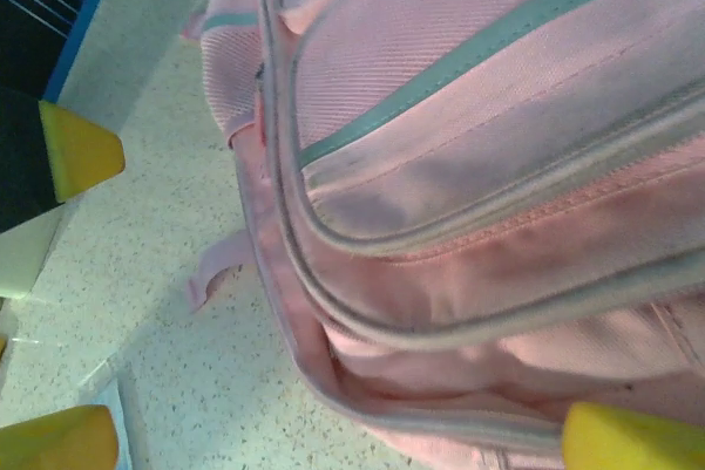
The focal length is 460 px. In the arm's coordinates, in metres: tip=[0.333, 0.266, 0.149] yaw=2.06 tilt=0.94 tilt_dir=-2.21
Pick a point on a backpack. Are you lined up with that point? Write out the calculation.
Backpack: at (468, 149)
Where the gripper would land if it went straight down: (443, 429)
Error right in the picture ≈ 0.024 m
Error up in the picture ≈ 0.083 m
Picture right, in the arm's axes = (cos(yaw), sin(yaw)) = (cos(2.06), sin(2.06)) = (-0.470, 0.883)
Picture up, in the arm's axes = (-sin(yaw), cos(yaw)) = (-0.883, -0.470)
Move = error right × picture right + error up × picture up = 0.024 × (-0.470, 0.883) + 0.083 × (-0.883, -0.470) = (-0.085, -0.018) m
Target = tip + move = (0.333, 0.266) + (-0.085, -0.018) = (0.248, 0.248) m
Length of the move = √((-0.085)² + (-0.018)²) = 0.087 m
Lined up (within 0.02 m)? 0.087 ≥ 0.02, so no
